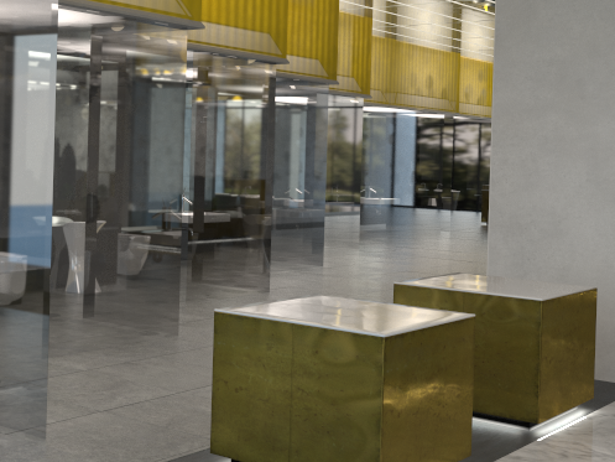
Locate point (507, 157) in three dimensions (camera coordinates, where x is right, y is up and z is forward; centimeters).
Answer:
(217, 86, 1322)

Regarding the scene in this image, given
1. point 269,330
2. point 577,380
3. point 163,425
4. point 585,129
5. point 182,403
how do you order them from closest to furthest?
1. point 269,330
2. point 163,425
3. point 182,403
4. point 577,380
5. point 585,129

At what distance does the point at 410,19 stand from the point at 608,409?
18.5 m

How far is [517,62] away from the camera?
13.1 meters

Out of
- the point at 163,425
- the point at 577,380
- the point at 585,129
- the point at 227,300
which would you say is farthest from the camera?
the point at 227,300

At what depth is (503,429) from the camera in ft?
33.3

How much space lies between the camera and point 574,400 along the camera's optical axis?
10.8 meters

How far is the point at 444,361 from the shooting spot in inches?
323

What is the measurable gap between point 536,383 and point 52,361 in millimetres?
4659

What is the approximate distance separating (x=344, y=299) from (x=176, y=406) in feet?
6.28

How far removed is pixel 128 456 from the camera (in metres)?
8.01

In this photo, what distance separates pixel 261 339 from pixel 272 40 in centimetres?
1090

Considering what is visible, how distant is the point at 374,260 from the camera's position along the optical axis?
84.2 feet

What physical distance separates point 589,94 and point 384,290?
25.4 ft

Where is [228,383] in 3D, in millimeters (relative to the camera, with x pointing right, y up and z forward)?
(-580, -1098, 7887)

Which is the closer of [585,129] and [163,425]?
[163,425]

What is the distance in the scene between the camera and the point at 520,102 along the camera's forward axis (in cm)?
1312

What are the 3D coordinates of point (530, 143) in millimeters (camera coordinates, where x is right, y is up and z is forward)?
(2376, 1014, 13092)

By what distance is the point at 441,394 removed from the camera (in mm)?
8172

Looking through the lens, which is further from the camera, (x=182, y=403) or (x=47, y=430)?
(x=182, y=403)

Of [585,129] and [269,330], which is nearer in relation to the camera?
[269,330]

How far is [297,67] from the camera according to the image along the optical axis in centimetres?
2190

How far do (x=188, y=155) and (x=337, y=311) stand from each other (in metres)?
14.9
